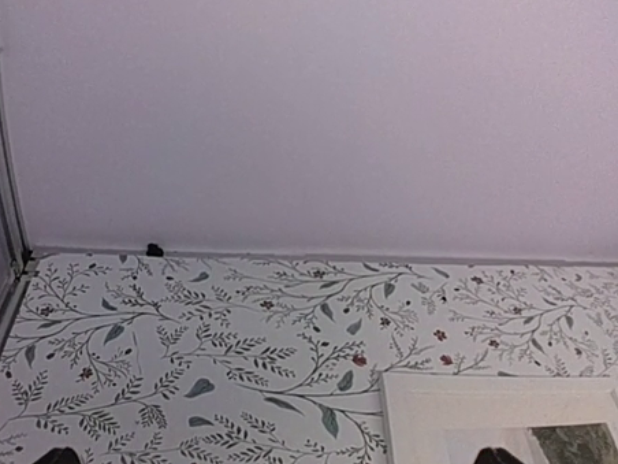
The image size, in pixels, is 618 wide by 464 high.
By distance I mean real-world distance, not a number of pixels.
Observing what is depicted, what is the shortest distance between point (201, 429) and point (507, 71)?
0.547 meters

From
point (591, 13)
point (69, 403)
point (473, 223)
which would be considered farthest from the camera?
point (473, 223)

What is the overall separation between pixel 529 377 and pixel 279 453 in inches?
12.51

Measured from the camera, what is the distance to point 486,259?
0.700m

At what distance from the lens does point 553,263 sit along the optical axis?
0.723m

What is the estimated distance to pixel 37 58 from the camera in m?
0.439

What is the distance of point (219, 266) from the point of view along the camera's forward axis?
0.588m

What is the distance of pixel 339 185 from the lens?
0.601m

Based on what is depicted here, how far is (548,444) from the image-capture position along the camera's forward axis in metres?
0.424

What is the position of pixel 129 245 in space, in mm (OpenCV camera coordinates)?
(-244, 18, 602)

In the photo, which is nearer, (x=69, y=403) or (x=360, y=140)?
(x=69, y=403)

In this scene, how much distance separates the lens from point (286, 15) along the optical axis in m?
0.471

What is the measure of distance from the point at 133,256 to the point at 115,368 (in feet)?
0.607

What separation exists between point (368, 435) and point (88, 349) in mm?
299

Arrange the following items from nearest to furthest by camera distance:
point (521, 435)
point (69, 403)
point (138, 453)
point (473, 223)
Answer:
point (138, 453) < point (69, 403) < point (521, 435) < point (473, 223)

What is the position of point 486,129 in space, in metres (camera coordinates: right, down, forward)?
(0.238, -0.137, 0.587)

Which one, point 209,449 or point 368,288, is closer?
point 209,449

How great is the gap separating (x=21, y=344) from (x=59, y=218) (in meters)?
0.197

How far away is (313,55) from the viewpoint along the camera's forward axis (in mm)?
501

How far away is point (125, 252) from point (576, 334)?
2.104 ft

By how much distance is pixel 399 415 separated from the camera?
0.422 meters

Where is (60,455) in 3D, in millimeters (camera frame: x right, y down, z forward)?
(-52, 48, 82)
